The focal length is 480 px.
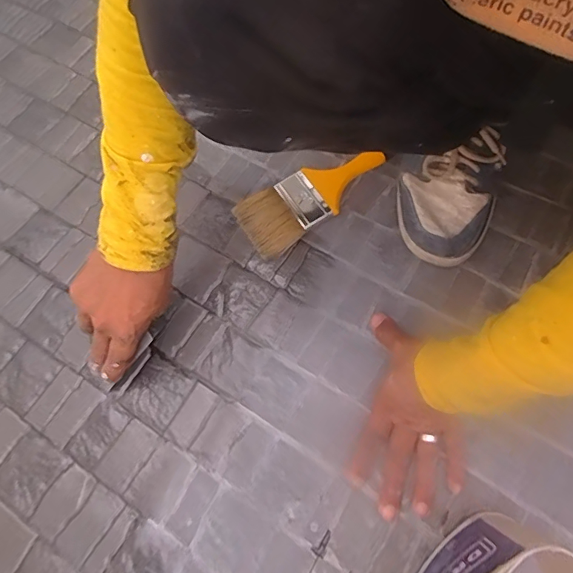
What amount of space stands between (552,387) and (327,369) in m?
0.236

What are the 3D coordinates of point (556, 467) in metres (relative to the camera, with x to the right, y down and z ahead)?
(0.255, 0.164, 0.463)

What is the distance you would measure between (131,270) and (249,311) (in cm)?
14.5

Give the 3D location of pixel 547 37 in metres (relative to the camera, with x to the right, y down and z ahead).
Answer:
(0.136, -0.128, 0.218)

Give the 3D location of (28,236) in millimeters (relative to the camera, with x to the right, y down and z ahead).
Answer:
(-312, -67, 604)

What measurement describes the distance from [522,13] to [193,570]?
1.670ft

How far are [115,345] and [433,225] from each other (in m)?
0.334

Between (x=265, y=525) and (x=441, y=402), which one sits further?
(x=265, y=525)

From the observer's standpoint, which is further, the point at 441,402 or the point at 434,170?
the point at 434,170

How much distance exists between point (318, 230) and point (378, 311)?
116 millimetres

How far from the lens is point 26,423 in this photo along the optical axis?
539mm

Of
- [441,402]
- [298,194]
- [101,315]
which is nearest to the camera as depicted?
[441,402]

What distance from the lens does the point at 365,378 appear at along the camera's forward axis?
50.1cm

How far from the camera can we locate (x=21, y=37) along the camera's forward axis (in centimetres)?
72.3

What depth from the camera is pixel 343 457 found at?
483 millimetres

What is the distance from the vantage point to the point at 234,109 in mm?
240

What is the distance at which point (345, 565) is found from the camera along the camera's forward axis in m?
0.464

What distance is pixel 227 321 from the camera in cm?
54.0

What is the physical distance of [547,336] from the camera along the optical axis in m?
0.303

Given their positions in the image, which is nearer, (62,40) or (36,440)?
(36,440)

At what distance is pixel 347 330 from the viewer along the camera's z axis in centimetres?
52.2

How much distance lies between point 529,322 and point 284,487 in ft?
0.937

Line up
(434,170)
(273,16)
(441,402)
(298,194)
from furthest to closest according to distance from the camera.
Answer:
1. (298,194)
2. (434,170)
3. (441,402)
4. (273,16)
